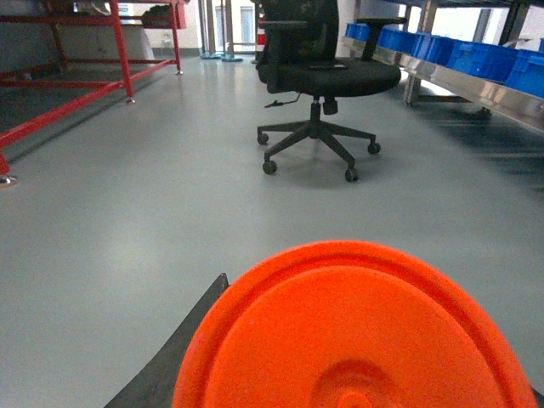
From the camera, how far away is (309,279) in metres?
0.075

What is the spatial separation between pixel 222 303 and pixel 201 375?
0.052 ft

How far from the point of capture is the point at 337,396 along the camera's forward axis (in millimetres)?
71

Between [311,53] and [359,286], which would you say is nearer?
[359,286]

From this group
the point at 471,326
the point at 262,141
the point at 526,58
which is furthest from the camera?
the point at 262,141

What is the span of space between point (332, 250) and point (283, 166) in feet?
5.117

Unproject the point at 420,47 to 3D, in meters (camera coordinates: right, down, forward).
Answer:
(0.921, -1.066, 2.186)

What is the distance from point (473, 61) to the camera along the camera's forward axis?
1.652m

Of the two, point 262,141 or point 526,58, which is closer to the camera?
point 526,58

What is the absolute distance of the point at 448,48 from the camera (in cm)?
195.7

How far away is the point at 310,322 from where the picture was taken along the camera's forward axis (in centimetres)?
7.5

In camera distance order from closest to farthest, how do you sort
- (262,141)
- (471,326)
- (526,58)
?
(471,326) < (526,58) < (262,141)

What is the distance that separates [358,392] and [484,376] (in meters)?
0.025

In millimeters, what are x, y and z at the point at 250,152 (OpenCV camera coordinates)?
(-141, -306, 1762)

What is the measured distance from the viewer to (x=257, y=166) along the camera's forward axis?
1.612 m

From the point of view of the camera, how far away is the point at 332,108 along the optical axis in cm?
155.0

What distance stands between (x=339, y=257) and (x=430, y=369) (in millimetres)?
29

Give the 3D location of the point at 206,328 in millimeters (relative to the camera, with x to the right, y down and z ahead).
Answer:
(-16, 26, 76)

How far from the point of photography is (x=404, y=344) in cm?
7.1

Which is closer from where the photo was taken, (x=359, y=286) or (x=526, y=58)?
(x=359, y=286)

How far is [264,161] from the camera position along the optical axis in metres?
1.544

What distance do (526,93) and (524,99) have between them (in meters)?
0.019
